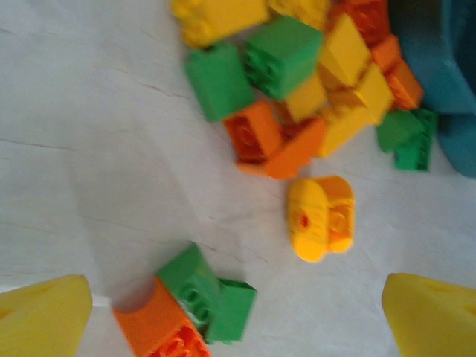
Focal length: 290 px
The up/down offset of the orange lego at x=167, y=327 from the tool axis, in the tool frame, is 65mm down.
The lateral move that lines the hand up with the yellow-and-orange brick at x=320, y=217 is 60mm to the right.
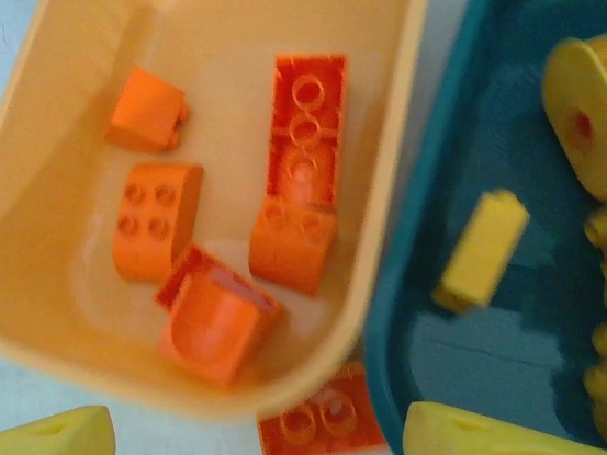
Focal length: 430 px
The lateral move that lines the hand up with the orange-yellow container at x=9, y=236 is 109mm to the left.
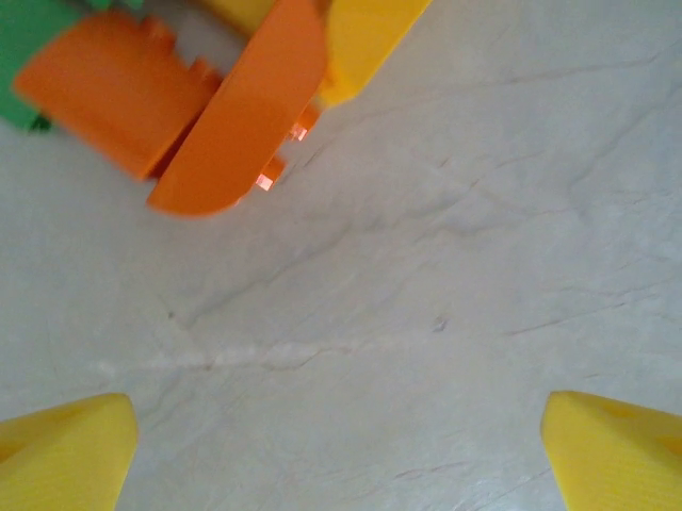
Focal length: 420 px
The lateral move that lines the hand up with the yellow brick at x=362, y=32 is 6mm to the right.
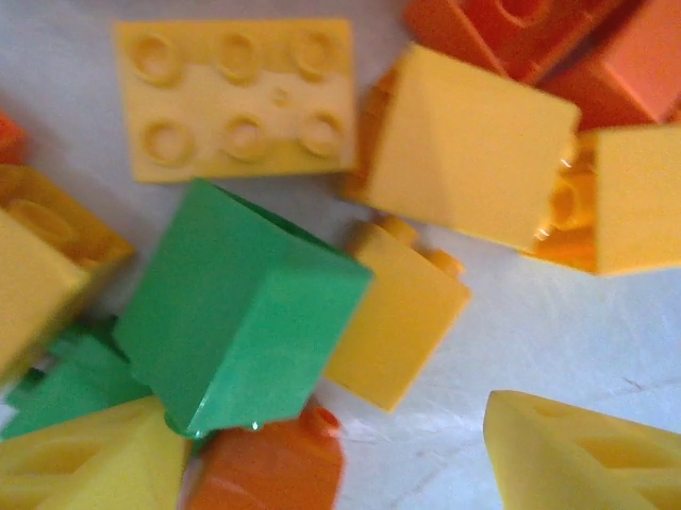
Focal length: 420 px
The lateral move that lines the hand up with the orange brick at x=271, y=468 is 15mm to the left.
